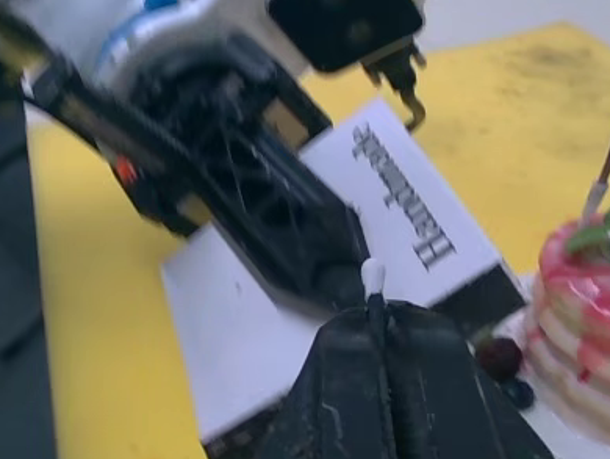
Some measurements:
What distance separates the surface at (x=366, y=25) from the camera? 0.200 meters
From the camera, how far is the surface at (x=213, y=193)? 0.161 meters
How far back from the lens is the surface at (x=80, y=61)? 0.220 meters
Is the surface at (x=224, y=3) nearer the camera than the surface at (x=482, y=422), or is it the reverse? the surface at (x=482, y=422)
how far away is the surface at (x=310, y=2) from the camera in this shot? 0.191 meters
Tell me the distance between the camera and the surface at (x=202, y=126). 0.172 meters
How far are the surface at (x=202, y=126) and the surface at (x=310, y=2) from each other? 0.054 meters
